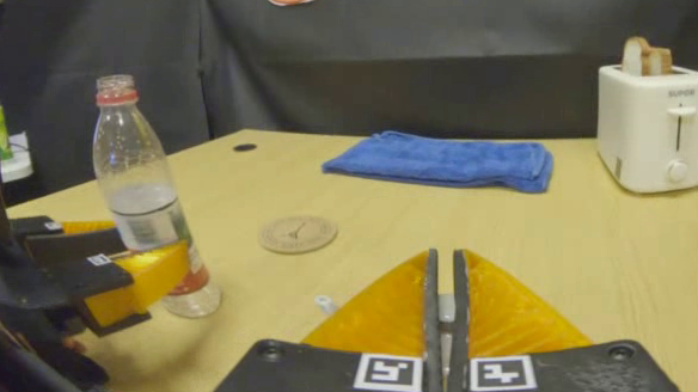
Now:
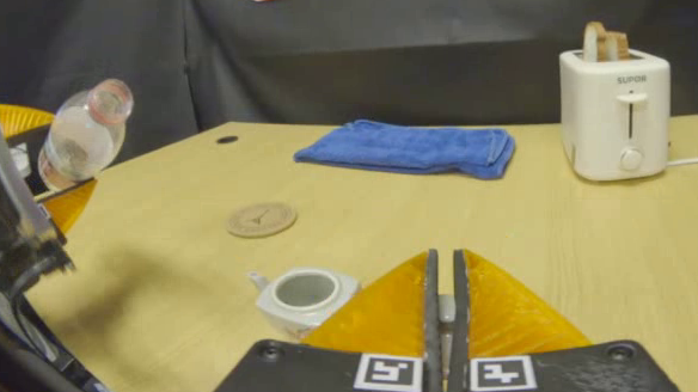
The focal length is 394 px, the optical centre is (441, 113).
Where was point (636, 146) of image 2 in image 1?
[683, 158]
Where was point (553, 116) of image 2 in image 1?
[589, 130]
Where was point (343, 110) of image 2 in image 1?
[368, 120]
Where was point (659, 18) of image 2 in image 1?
[693, 34]
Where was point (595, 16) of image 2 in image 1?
[634, 31]
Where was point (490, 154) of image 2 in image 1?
[533, 168]
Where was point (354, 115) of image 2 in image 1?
[381, 126]
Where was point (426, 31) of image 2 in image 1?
[459, 42]
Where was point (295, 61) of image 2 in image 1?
[319, 68]
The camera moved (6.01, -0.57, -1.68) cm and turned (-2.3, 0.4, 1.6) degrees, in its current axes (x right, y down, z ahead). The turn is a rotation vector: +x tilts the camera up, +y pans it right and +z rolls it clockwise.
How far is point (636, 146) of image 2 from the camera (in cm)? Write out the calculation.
In image 1: (683, 158)
Lens distortion: too large to triangulate
Estimated depth ~ 45.0 cm
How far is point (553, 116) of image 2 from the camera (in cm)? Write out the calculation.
In image 1: (589, 130)
Lens distortion: too large to triangulate
Estimated depth ~ 76.9 cm
